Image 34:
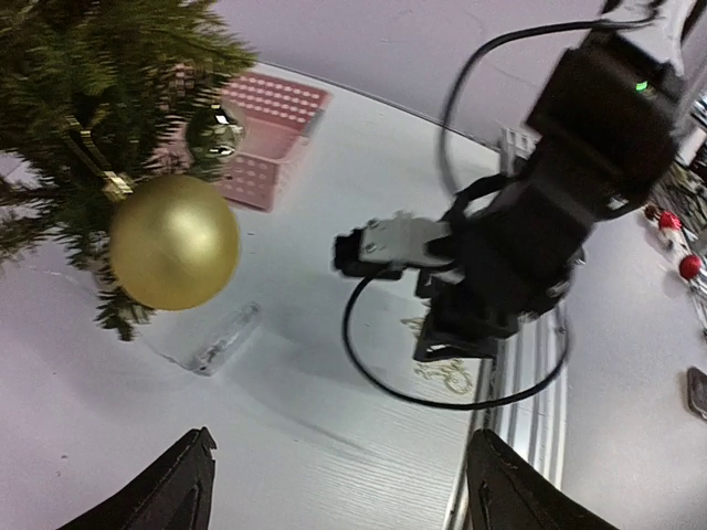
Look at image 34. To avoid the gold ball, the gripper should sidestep right.
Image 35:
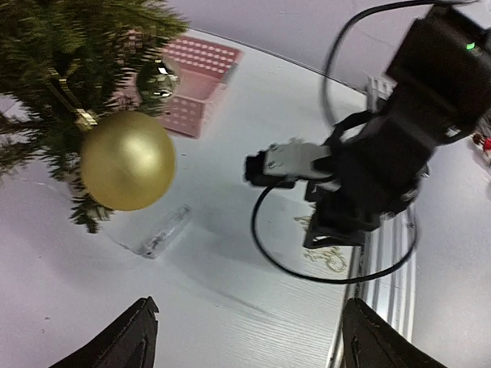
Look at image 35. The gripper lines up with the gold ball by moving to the left.
